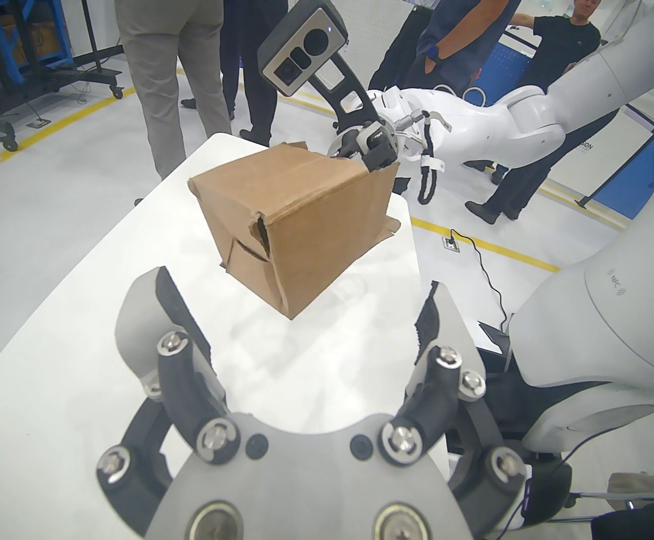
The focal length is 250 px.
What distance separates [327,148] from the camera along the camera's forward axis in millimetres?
2149

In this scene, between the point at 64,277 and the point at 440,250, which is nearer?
the point at 64,277

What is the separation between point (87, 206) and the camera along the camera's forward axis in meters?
1.163

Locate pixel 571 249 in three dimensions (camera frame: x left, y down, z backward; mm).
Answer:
(-2432, -232, -2135)

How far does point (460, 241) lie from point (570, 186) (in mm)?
2760

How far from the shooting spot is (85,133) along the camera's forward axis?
1.511m

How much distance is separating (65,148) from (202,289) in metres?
1.861

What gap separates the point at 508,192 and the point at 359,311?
2.195 m

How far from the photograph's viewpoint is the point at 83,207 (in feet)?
3.781

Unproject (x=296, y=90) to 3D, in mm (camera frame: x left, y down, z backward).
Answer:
(14, -153, -198)

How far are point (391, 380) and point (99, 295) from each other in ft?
1.474

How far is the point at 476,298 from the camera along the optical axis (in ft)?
4.737

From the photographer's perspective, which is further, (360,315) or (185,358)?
(360,315)

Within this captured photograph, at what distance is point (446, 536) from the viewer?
44 millimetres

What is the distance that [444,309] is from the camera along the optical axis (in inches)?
3.91

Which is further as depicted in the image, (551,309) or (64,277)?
(64,277)

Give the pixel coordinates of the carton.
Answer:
(296, 225)

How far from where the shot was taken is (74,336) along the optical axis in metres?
0.294
